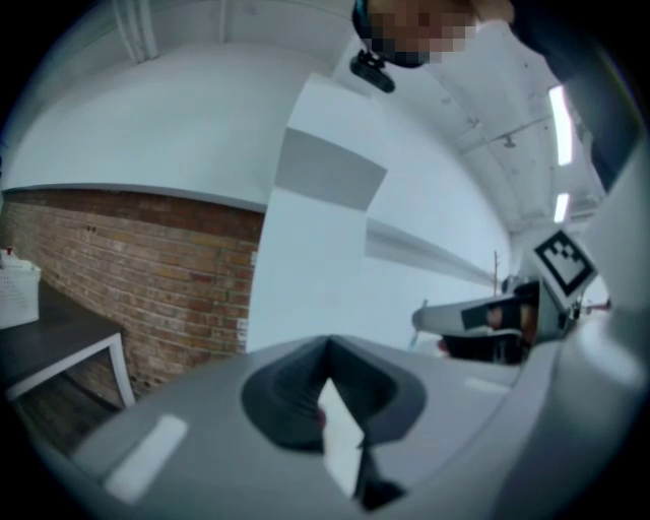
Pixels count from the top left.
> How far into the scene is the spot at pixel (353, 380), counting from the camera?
75 millimetres
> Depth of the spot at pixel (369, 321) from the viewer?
838 millimetres
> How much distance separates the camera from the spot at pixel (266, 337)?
467 millimetres
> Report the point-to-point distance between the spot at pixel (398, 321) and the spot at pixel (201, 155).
1399 millimetres
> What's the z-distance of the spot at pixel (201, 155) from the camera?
459 millimetres
